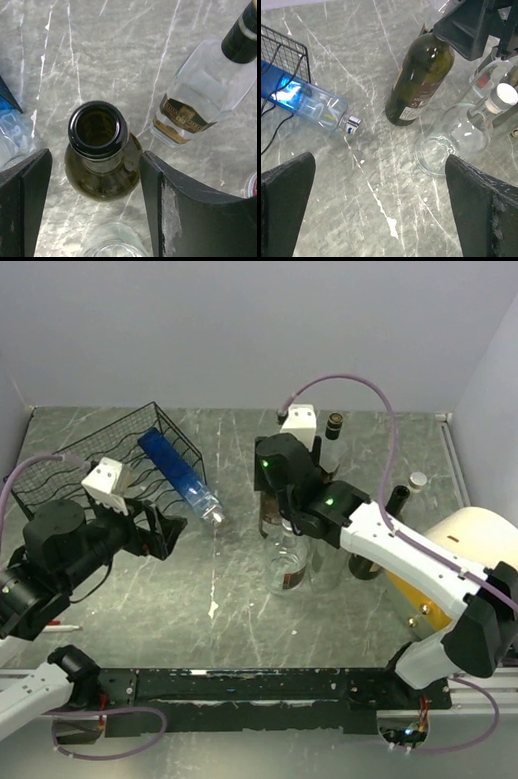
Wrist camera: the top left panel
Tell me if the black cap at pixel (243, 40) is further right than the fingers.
Yes.
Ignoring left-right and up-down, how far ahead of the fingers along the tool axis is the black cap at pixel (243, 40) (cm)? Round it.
7 centimetres.
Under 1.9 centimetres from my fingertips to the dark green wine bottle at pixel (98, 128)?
No.
